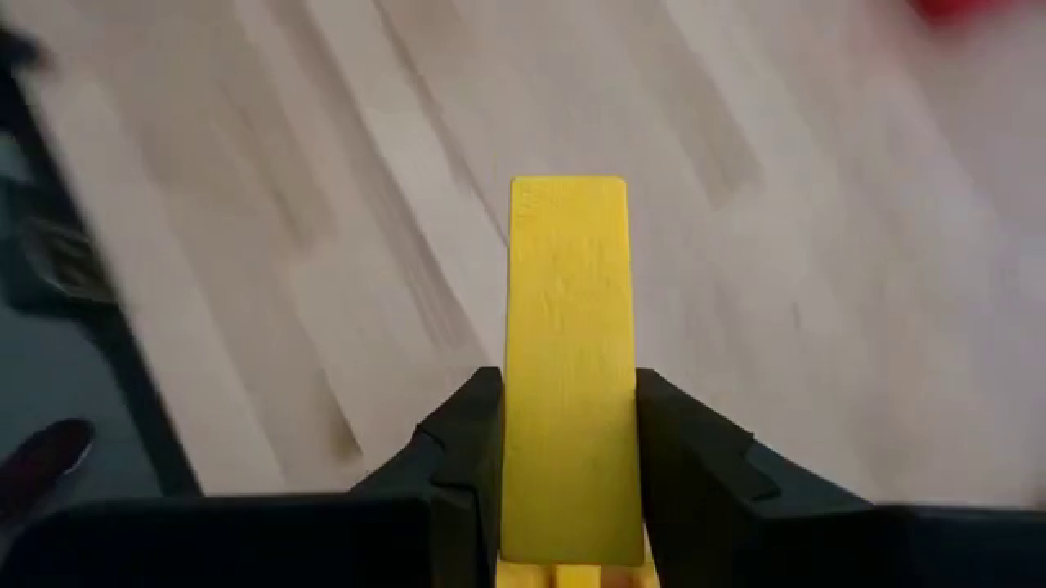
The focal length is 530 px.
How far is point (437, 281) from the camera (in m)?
0.352
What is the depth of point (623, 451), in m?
0.094
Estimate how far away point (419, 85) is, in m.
0.373
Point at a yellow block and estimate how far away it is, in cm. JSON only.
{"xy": [572, 516], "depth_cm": 9.0}
